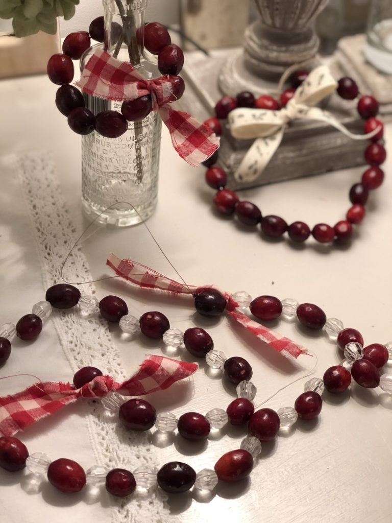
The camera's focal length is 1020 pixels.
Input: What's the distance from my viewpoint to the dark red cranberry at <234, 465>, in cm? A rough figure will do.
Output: I'd estimate 54 centimeters.
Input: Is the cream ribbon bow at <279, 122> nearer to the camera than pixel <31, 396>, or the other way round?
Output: Going with pixel <31, 396>.
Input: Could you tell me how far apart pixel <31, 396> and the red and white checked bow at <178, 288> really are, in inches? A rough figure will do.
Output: About 5 inches, straight-line.
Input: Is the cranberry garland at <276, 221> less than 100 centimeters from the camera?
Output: Yes.
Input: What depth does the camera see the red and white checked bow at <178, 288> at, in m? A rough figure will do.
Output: I'd estimate 0.63 meters.
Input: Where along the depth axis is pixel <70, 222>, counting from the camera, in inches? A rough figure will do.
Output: I'd estimate 27 inches.
